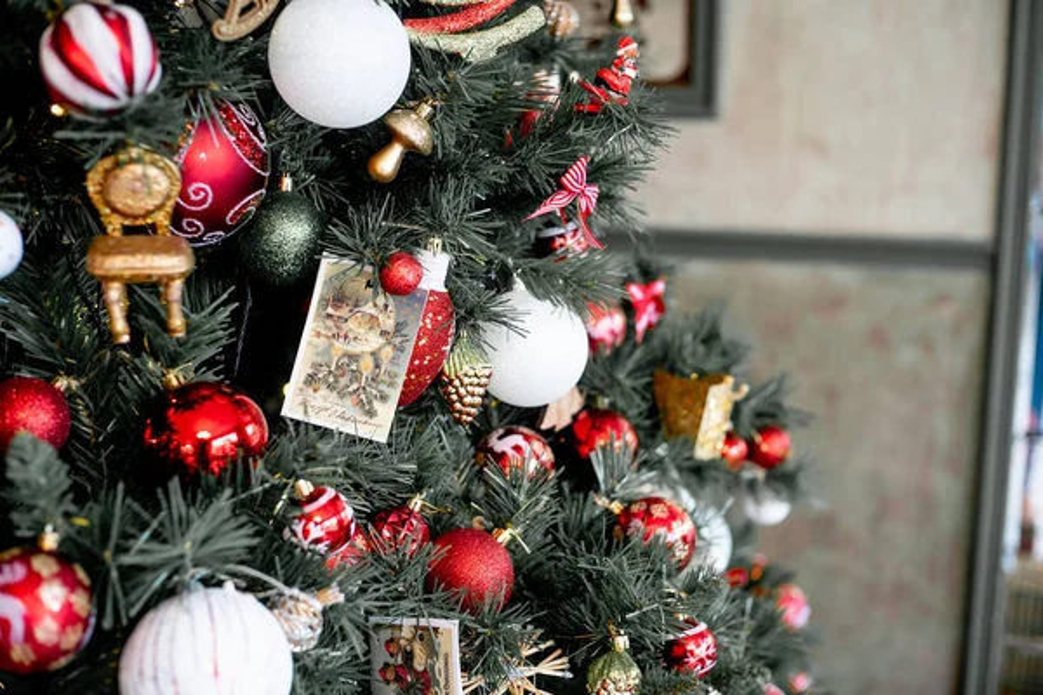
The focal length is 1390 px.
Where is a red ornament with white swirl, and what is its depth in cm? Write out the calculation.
Pixel: (221, 174)
Edge pixels: (199, 245), (242, 105)
Apparent span = sqrt((242 - 199)**2 + (245 - 105)**2) = 146 px
Real span ~ 10.1 cm
Depth = focal length * real span / apparent span = 1390 * 10.1 / 146 = 96.2 cm
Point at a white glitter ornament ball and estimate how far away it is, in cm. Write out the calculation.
Pixel: (536, 351)
Edge pixels: (524, 407), (548, 303)
Apparent span = sqrt((548 - 524)**2 + (407 - 303)**2) = 107 px
Real span ~ 8.6 cm
Depth = focal length * real span / apparent span = 1390 * 8.6 / 107 = 111.7 cm
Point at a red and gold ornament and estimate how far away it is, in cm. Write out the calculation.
Pixel: (430, 327)
Edge pixels: (419, 397), (440, 240)
Apparent span = sqrt((440 - 419)**2 + (397 - 240)**2) = 158 px
Real span ~ 11.7 cm
Depth = focal length * real span / apparent span = 1390 * 11.7 / 158 = 102.9 cm
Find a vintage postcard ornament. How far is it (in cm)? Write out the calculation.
Pixel: (353, 353)
Edge pixels: (339, 430), (369, 270)
Apparent span = sqrt((369 - 339)**2 + (430 - 270)**2) = 163 px
Real span ~ 11.8 cm
Depth = focal length * real span / apparent span = 1390 * 11.8 / 163 = 100.6 cm
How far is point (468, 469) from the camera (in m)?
1.146
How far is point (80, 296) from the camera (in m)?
0.985
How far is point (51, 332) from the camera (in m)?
0.992
